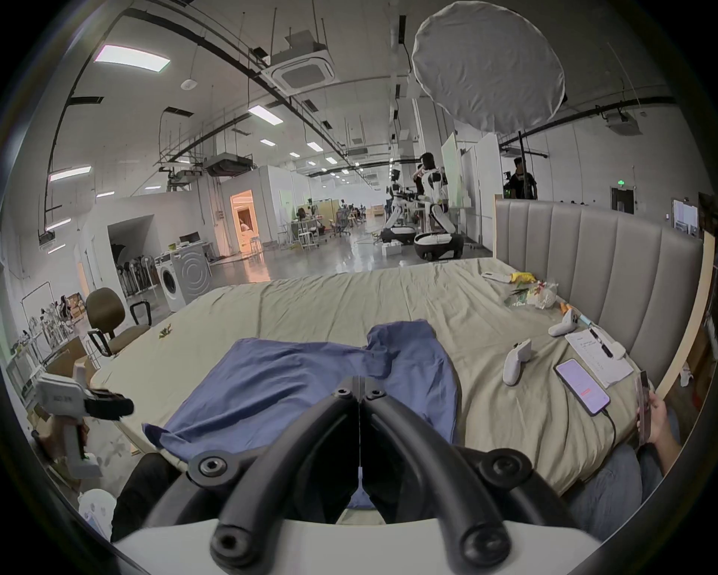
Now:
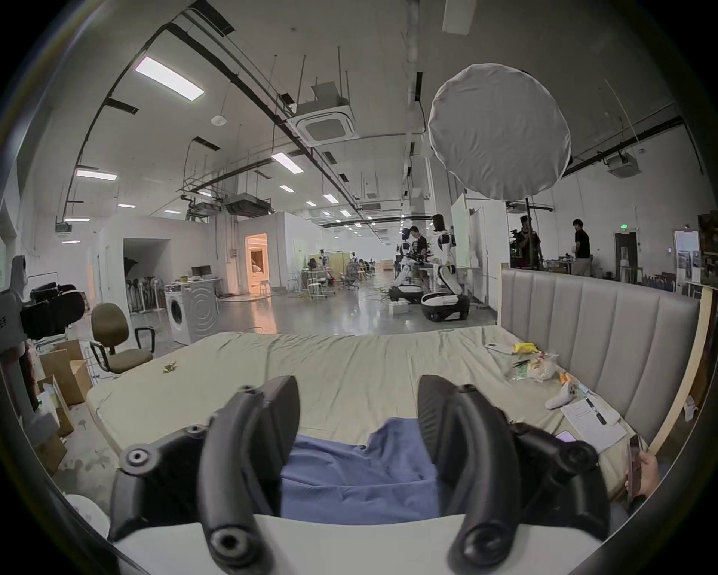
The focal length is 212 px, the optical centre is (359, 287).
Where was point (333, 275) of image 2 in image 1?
[324, 223]
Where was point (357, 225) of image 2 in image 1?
[344, 171]
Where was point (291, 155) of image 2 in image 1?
[269, 106]
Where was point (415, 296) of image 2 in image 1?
[407, 237]
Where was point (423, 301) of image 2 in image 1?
[416, 240]
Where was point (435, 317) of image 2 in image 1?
[429, 256]
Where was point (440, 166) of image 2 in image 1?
[428, 104]
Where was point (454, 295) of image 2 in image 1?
[448, 234]
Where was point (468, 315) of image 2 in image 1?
[462, 253]
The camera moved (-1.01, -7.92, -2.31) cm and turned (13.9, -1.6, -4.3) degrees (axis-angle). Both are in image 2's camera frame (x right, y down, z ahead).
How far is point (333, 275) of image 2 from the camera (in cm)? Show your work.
Match in image 1: (324, 223)
Lens distortion: small
Without the rotation = (324, 223) rotated by (-13.9, 1.6, 4.3) degrees = (334, 274)
Disparity in x = 334 - 333 = 1 px, too small to triangulate
Depth ≈ 725.7 cm
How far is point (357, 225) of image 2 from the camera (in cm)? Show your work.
Match in image 1: (344, 171)
Lens distortion: too large to triangulate
Depth ≈ 791.4 cm
